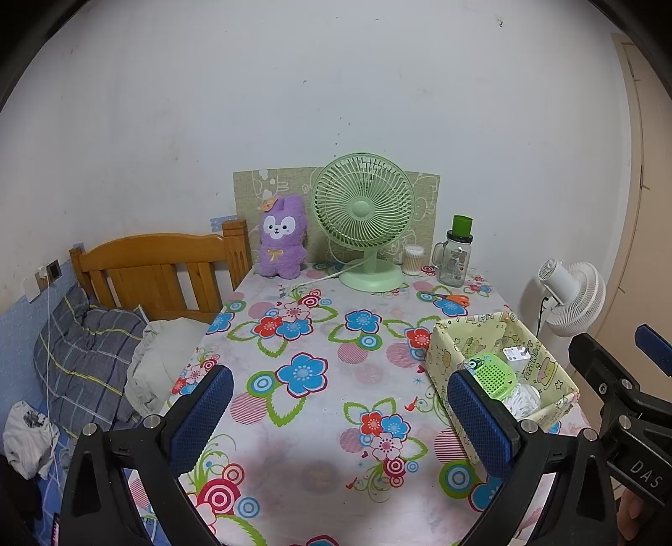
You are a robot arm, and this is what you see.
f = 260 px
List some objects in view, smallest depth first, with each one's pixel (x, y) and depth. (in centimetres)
- white cloth: [524, 400]; 25.0 cm
- white cloth: [289, 460]; 26.4 cm
- yellow fabric storage box: [454, 341]; 36.7 cm
- white cloth: [158, 360]; 46.6 cm
- green desk fan: [365, 202]; 47.7 cm
- green plastic round object: [461, 224]; 57.4 cm
- purple plush toy: [282, 228]; 64.2 cm
- cotton swab container: [413, 255]; 67.7 cm
- wooden bed headboard: [141, 269]; 73.6 cm

